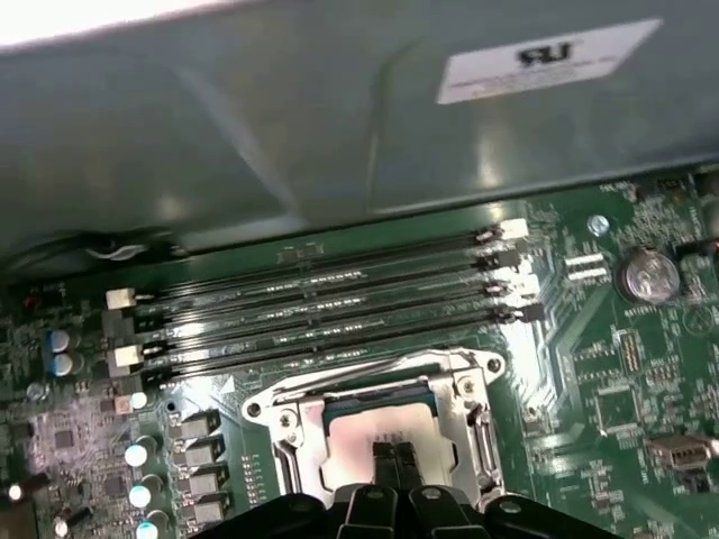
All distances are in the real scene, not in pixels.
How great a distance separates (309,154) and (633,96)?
0.068m

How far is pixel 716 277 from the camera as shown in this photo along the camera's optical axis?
0.177 m

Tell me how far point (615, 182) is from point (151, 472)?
21.5 centimetres

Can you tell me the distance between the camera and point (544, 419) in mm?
173

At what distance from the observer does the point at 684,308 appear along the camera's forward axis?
17.6 cm

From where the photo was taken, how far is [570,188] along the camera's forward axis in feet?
0.579

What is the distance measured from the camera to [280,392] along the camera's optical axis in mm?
170

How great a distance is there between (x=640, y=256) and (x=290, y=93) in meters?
0.160

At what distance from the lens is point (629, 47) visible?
6.8 centimetres

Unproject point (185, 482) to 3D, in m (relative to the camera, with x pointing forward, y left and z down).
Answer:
(0.169, 0.066, 0.079)

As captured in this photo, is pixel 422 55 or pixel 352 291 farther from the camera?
pixel 352 291

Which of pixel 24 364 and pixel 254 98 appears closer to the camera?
pixel 254 98

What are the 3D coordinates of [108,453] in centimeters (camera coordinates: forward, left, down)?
(17.1, 9.7, 6.9)

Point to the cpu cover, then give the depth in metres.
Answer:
(478, 421), 0.167 metres

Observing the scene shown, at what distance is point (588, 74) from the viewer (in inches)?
3.00

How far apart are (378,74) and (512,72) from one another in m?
0.022

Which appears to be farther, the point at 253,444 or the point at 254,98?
the point at 253,444

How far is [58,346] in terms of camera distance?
16.4cm
